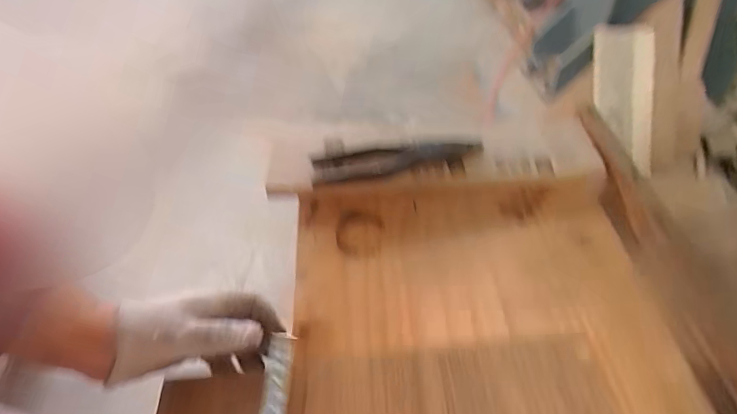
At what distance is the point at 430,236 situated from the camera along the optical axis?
1.527ft

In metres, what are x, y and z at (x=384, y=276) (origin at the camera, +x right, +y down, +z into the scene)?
(0.015, 0.065, 0.426)

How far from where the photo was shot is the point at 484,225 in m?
0.47

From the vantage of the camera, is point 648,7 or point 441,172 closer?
point 441,172

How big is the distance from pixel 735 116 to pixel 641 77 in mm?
338

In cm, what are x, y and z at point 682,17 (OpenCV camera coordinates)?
(83.0, -50.2, 120.6)

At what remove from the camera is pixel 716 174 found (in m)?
1.10

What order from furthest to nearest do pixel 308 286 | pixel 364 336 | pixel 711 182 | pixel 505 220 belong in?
1. pixel 711 182
2. pixel 505 220
3. pixel 308 286
4. pixel 364 336

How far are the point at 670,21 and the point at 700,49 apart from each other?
0.538 feet

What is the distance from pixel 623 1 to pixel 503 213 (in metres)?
1.06

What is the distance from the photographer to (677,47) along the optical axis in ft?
4.09

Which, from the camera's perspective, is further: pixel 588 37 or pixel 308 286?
pixel 588 37

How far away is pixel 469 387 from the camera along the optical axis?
341mm

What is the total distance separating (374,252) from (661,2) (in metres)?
1.17

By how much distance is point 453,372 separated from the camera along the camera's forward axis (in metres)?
0.35

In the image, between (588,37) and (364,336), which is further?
(588,37)

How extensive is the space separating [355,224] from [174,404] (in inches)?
8.77

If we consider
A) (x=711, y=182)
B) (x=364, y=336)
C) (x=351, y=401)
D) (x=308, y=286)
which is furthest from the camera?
(x=711, y=182)

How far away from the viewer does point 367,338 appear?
379 mm

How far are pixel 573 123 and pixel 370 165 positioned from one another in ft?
0.81

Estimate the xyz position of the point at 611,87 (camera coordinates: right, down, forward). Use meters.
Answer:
(0.636, -0.312, 1.196)

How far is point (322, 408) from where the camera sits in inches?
13.44

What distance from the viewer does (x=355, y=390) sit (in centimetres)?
34.8
